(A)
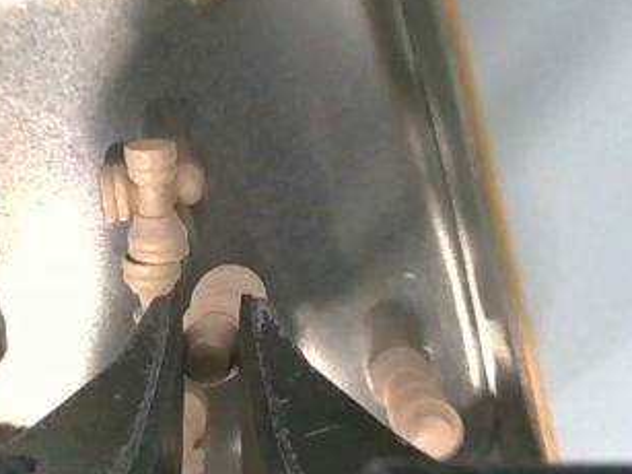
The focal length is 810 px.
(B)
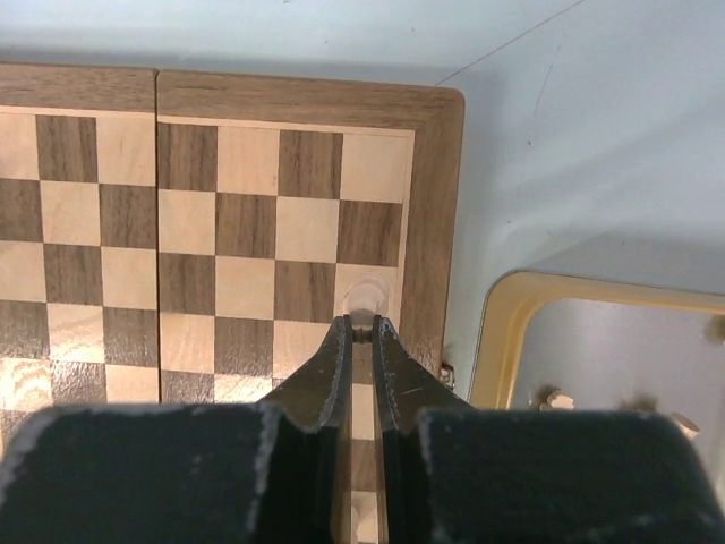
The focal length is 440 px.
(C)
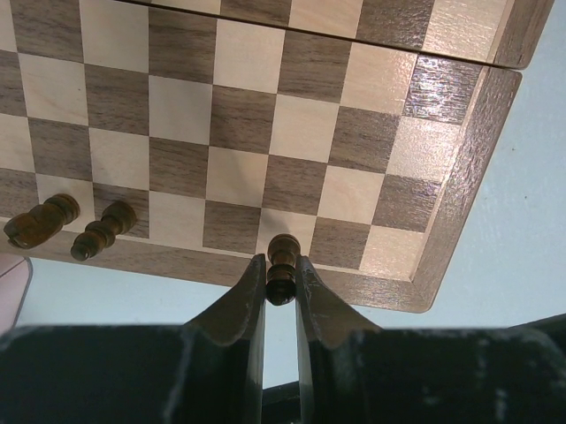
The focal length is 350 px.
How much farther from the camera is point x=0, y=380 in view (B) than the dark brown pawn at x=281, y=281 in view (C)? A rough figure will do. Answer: 9 centimetres
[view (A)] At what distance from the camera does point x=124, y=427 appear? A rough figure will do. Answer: approx. 8 centimetres
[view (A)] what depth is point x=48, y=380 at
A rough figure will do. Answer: approx. 23 centimetres
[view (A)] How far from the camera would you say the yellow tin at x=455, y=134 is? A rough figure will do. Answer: approx. 20 centimetres
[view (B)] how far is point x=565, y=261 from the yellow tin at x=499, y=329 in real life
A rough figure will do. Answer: approx. 6 centimetres
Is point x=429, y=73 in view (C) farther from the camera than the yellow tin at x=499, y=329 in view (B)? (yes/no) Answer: no
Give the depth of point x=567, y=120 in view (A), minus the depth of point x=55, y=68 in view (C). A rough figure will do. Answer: 7 centimetres
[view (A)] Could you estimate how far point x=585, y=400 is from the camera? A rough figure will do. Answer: approx. 25 centimetres
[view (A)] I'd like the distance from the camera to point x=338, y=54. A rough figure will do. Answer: approx. 22 centimetres
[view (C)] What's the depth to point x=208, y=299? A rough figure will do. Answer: approx. 24 centimetres
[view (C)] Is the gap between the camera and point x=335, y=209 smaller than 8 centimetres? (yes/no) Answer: no
